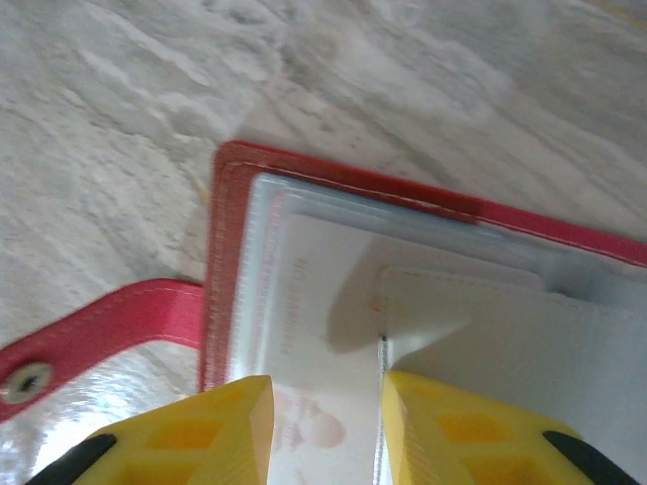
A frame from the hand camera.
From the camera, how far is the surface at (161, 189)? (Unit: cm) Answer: About 9.9 cm from the camera.
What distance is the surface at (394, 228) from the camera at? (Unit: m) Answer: About 0.082 m.
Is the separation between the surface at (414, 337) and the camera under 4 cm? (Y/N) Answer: N
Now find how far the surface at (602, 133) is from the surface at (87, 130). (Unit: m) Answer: Somewhere around 0.113 m.
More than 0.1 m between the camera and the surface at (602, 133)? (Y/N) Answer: N
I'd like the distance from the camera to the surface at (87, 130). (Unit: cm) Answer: Looks like 9.8 cm.
